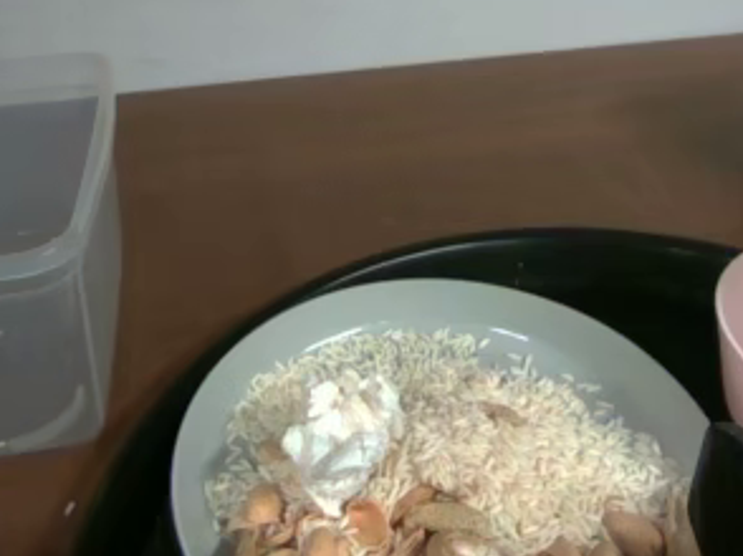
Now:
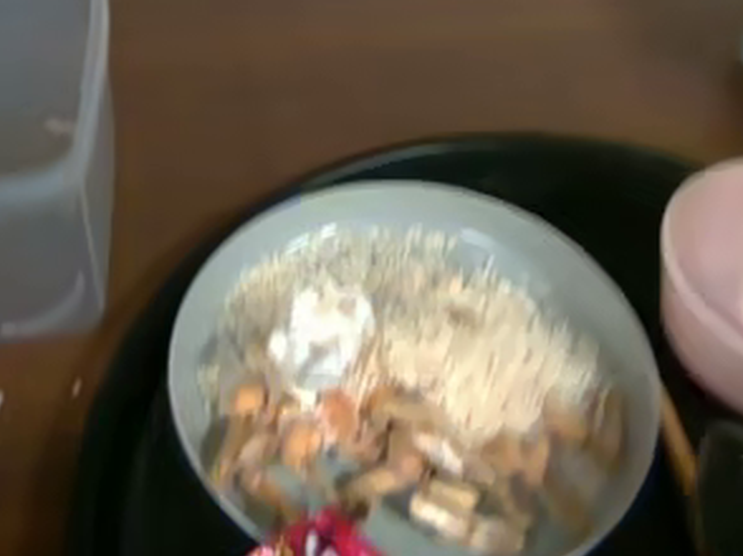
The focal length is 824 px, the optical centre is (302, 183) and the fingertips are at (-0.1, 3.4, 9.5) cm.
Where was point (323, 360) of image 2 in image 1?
[346, 454]
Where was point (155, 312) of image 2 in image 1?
[158, 420]
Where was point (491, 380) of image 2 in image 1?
[541, 482]
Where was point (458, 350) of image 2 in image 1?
[500, 450]
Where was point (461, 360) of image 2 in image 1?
[504, 461]
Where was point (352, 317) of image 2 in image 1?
[377, 410]
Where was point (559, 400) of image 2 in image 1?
[623, 504]
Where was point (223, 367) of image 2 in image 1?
[233, 480]
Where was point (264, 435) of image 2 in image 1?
[281, 551]
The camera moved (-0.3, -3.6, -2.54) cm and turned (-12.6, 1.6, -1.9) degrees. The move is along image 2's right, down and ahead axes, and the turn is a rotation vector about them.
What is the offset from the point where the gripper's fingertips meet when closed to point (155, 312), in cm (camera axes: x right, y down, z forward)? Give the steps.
In image 1: (158, 420)
Lens distortion: small
Corrected for the turn = (158, 420) rotated by (12.6, -1.6, 1.9) degrees = (135, 228)
Parallax in y = 228 - 312 = -84 px
Pixels from centre = 228 - 183 = 45 px
Depth = (focal length · move down - pixels from centre · move ahead) / parallax = (824 · (-3.6) - 45 · (-2.54)) / (-84) = (-2966.4 - (-114.3)) / (-84) = -2852.1 / (-84) = 34.0 cm
Right of the camera = (x - centre x) · depth / focal length = (155 - 302) · 34.0 / 824 = -6.1 cm
Down from the camera = (y - centre y) · depth / focal length = (312 - 183) · 34.0 / 824 = 5.3 cm
From the fingertips = (right, down, depth) - fingertips = (-6.1, 5.3, 34.0) - (-0.1, 3.4, 9.5) = (-6.0, 1.9, 24.5) cm
Between the fingers? no
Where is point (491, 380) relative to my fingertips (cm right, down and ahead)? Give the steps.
In image 1: (541, 482)
Lens distortion: small
Corrected for the turn = (541, 482) rotated by (12.6, -1.6, 1.9) degrees = (498, 295)
Parallax in y = 295 - 380 = -85 px
Pixels from centre = 295 - 183 = 112 px
Depth = (focal length · move down - pixels from centre · move ahead) / parallax = (824 · (-3.6) - 112 · (-2.54)) / (-85) = (-2966.4 - (-284.48)) / (-85) = -2681.92 / (-85) = 31.6 cm
Right of the camera = (x - centre x) · depth / focal length = (491 - 302) · 31.6 / 824 = 7.2 cm
Down from the camera = (y - centre y) · depth / focal length = (380 - 183) · 31.6 / 824 = 7.6 cm
From the fingertips = (right, down, depth) - fingertips = (7.2, 7.6, 31.6) - (-0.1, 3.4, 9.5) = (7.3, 4.2, 22.1) cm
Between the fingers? no
